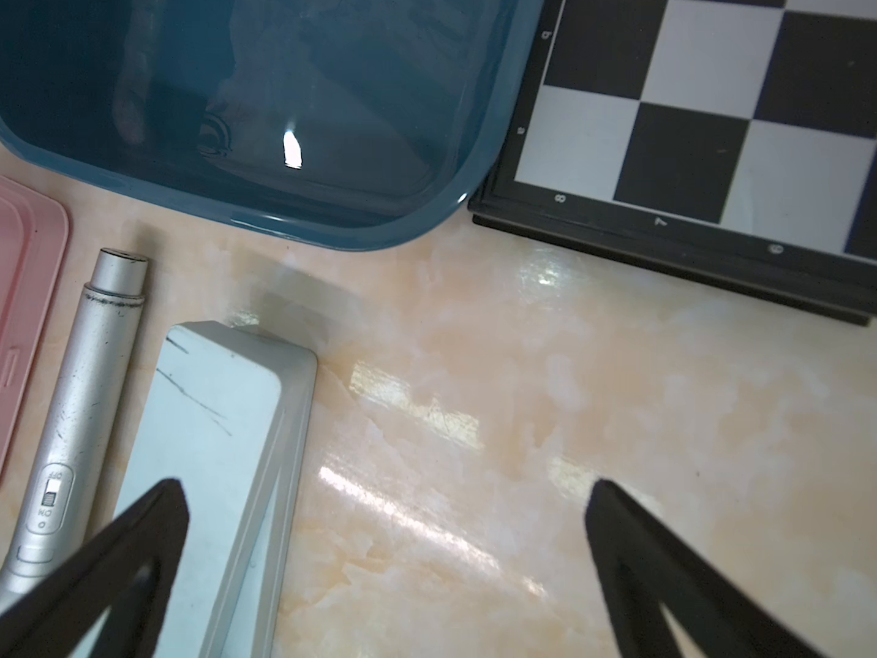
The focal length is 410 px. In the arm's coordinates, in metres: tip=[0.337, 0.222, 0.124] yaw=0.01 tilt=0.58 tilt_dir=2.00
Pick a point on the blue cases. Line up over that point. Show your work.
Blue cases: at (206, 433)
Where the gripper would land: (447, 400)
Offset right in the image ≈ -0.101 m
Offset up in the image ≈ -0.011 m
Image right, in the arm's axes = (cos(yaw), sin(yaw)) = (cos(0.01), sin(0.01)) = (1.000, 0.010)
Image up, in the arm's axes = (-sin(yaw), cos(yaw)) = (-0.010, 1.000)
Move = offset right * image right + offset up * image up = -0.101 * (1.000, 0.010) + (-0.011) * (-0.010, 1.000) = (-0.101, -0.012) m
New position = tip + move = (0.337, 0.222) + (-0.101, -0.012) = (0.236, 0.210) m
Length of the move = sqrt((-0.101)^2 + (-0.012)^2) = 0.102 m
Lined up before moving (within 0.02 m)? 0.102 >= 0.02, so no
